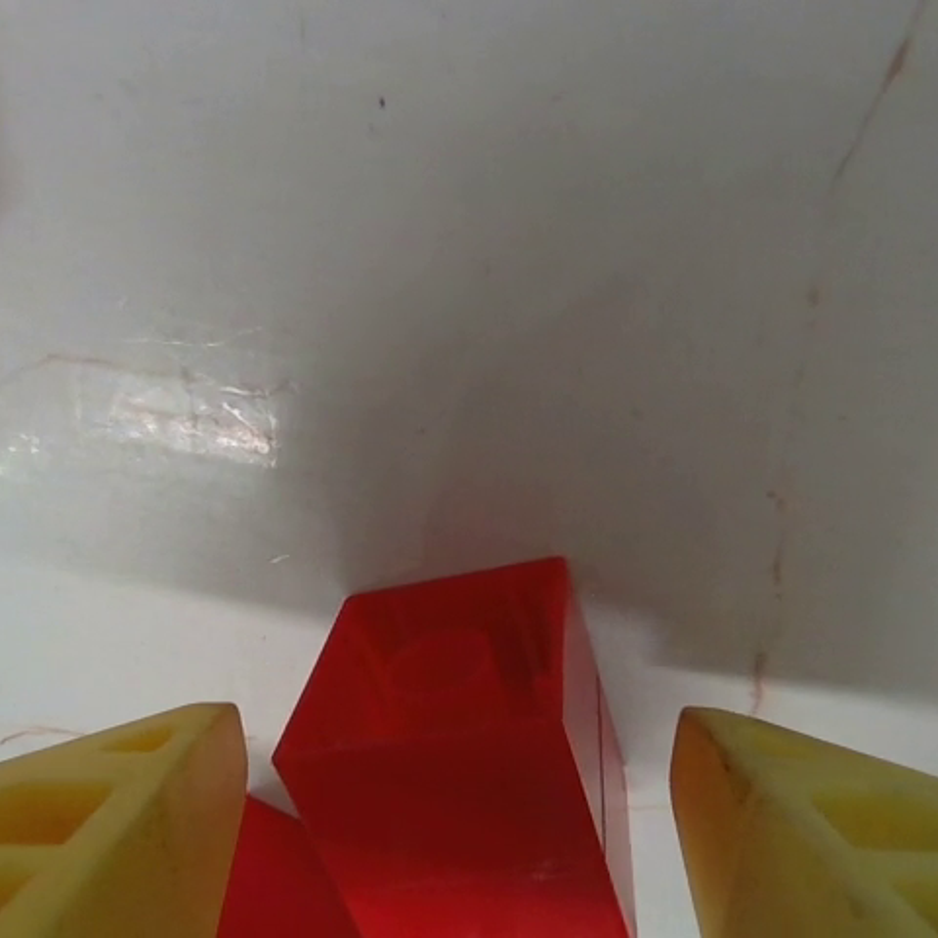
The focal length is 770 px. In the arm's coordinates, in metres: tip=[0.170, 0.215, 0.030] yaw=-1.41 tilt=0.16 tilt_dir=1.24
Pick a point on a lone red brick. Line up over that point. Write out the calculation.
Lone red brick: pixel (454, 741)
Spot straight below the gripper: (460, 743)
Gap right in the picture: about 0.001 m
Gap up in the picture: about 0.010 m
Picture right, in the arm's axes = (cos(yaw), sin(yaw)) = (cos(-1.41), sin(-1.41)) = (0.160, -0.987)
Picture up, in the arm's axes = (-sin(yaw), cos(yaw)) = (0.987, 0.160)
Move = gap right * picture right + gap up * picture up = 0.001 * (0.160, -0.987) + 0.010 * (0.987, 0.160) = (0.010, 0.001) m
New position = tip + move = (0.170, 0.215) + (0.010, 0.001) = (0.180, 0.216) m
Length of the move = sqrt(0.010^2 + 0.001^2) = 0.010 m
Lined up to begin with (within 0.02 m)? 0.010 < 0.02, so yes
